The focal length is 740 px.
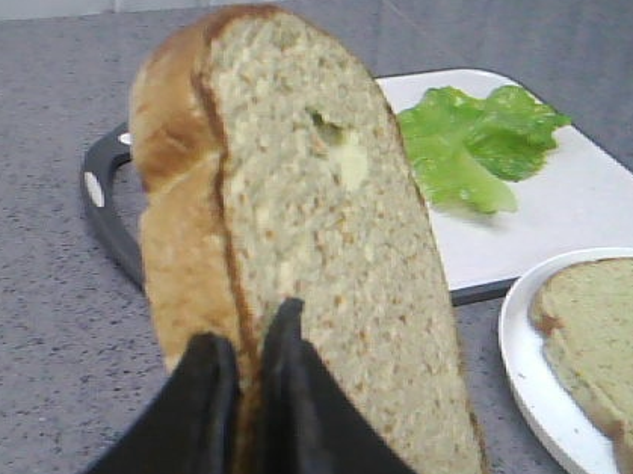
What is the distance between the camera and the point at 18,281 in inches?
15.22

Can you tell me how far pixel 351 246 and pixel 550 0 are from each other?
0.727 metres

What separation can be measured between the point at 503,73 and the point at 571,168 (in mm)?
157

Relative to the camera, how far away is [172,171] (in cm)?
12.3

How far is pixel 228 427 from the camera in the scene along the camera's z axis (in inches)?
3.98

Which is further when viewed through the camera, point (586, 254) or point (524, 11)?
point (524, 11)

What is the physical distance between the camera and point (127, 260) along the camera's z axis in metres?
0.392

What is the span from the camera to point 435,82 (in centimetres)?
60.7

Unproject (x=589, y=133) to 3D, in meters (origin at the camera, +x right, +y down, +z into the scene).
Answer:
(0.205, -0.078, 0.579)

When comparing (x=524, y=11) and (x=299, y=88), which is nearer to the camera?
(x=299, y=88)

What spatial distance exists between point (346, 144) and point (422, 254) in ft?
0.125

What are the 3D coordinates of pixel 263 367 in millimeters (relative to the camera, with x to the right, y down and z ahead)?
(-8, 20, 113)

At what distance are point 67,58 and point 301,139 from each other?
0.508m

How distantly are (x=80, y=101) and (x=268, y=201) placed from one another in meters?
0.453

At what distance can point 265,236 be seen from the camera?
12.6 centimetres

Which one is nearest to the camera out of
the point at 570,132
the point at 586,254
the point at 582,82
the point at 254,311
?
the point at 254,311

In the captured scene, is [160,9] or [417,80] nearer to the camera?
[417,80]

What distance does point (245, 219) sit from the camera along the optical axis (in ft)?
0.399

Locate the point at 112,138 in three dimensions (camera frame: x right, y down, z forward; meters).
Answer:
(-0.136, -0.066, 0.486)

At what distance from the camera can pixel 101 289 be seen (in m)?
0.388

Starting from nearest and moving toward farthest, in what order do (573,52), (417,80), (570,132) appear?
(570,132), (417,80), (573,52)

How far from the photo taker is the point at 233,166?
0.121 meters
